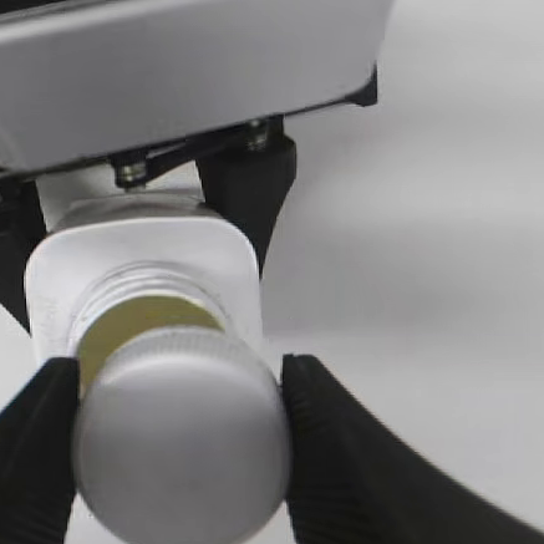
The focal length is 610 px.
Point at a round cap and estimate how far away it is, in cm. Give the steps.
Position in the image: (181, 453)
Opposite edges: (74, 442), (289, 442)
Size in pixels = 289 - 74 = 215 px
Physical size: about 3.7 cm
Distance from the camera = focal length * physical size / size in pixels = 610 * 3.7 / 215 = 10.5 cm
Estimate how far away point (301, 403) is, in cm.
10.1
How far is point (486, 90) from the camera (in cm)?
24.6
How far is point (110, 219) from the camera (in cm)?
15.0
